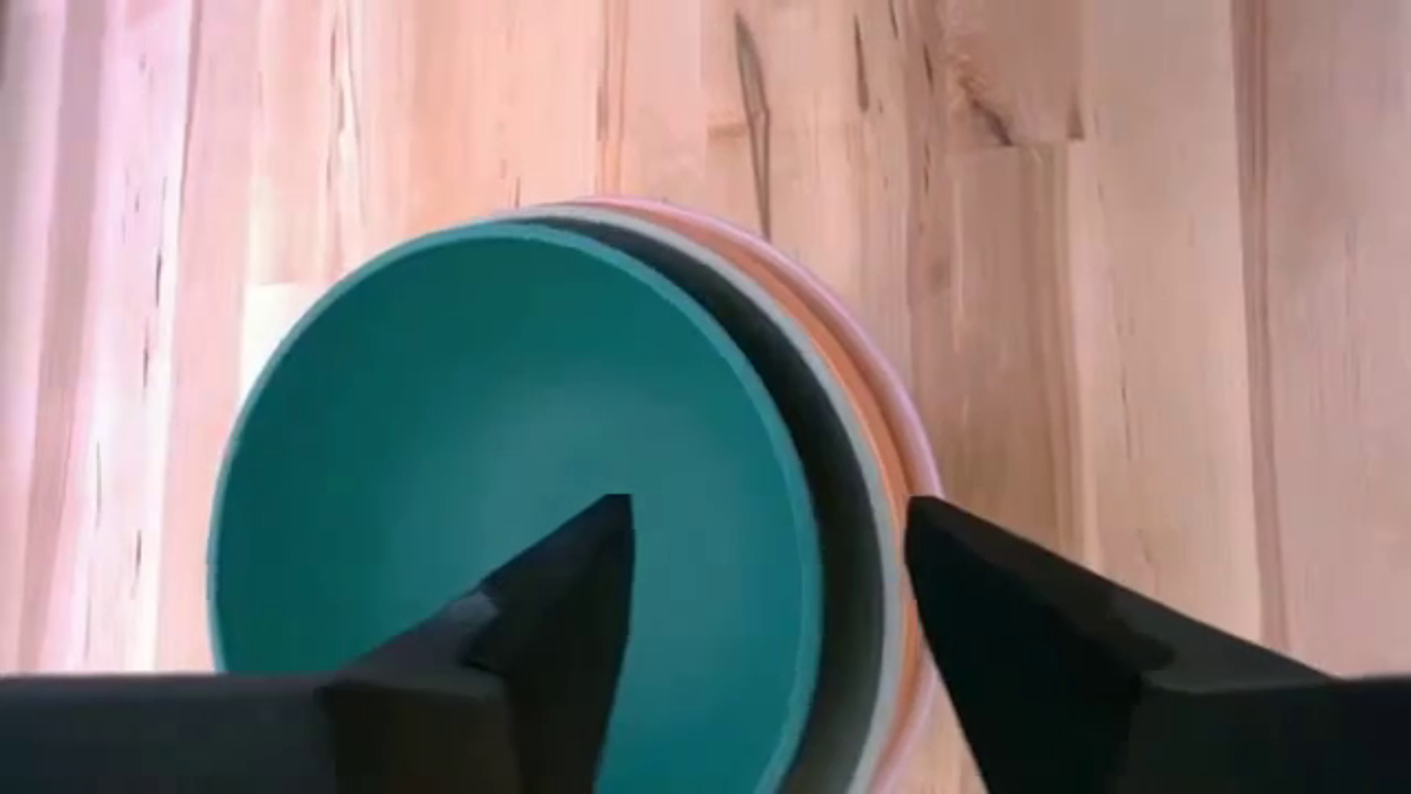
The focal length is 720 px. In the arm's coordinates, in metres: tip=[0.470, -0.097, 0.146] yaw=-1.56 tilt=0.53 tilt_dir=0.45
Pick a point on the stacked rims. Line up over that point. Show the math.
Stacked rims: pixel (885, 462)
Where the gripper would land: (795, 523)
Gap right in the image ≈ 0.016 m
Gap up in the image ≈ 0.012 m
Image right, in the arm's axes = (cos(yaw), sin(yaw)) = (cos(-1.56), sin(-1.56)) = (0.011, -1.000)
Image up, in the arm's axes = (-sin(yaw), cos(yaw)) = (1.000, 0.011)
Move = gap right × image right + gap up × image up = 0.016 × (0.011, -1.000) + 0.012 × (1.000, 0.011) = (0.012, -0.016) m
Goal = tip + move = (0.470, -0.097) + (0.012, -0.016) = (0.482, -0.113) m
Length of the move = √(0.012² + (-0.016)²) = 0.02000 m
Lined up already (within 0.02 m)? 0.02000 ≥ 0.02, so no
